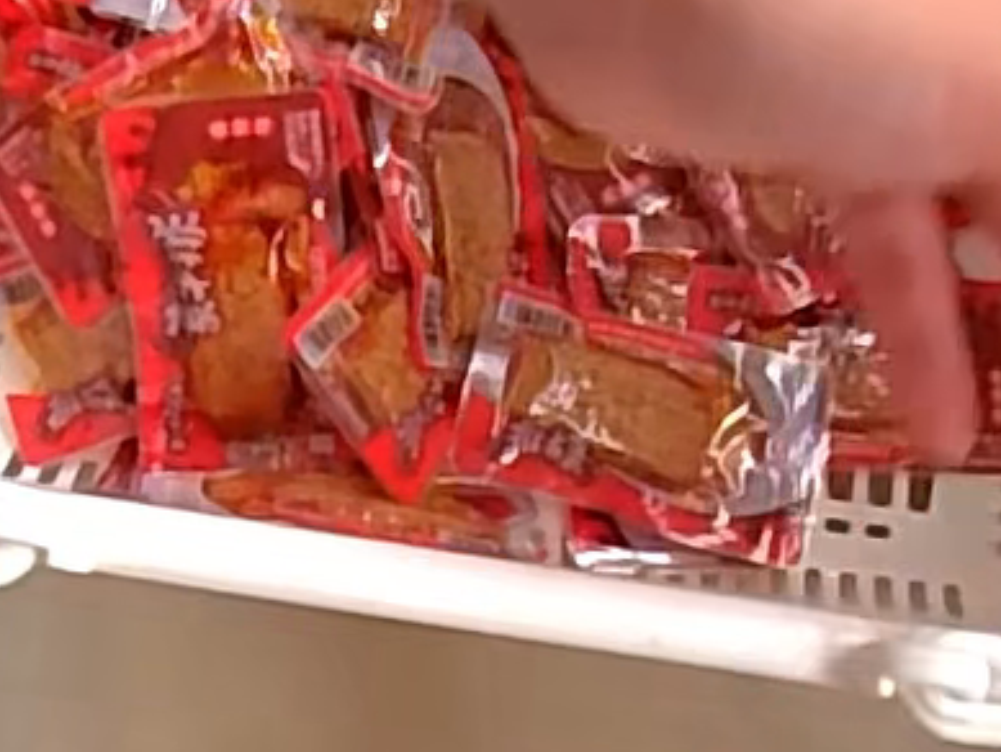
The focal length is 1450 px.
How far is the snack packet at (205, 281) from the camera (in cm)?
43.6
